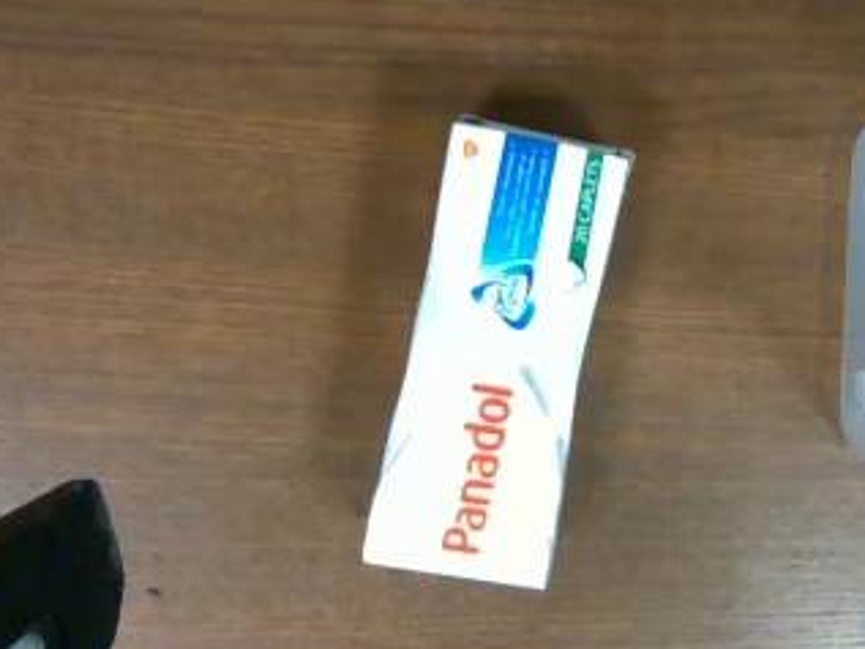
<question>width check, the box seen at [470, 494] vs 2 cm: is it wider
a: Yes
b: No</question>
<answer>a</answer>
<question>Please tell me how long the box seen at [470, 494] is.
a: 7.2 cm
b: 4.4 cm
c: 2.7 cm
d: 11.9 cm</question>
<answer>d</answer>
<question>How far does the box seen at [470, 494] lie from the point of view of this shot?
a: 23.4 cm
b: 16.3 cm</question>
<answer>a</answer>
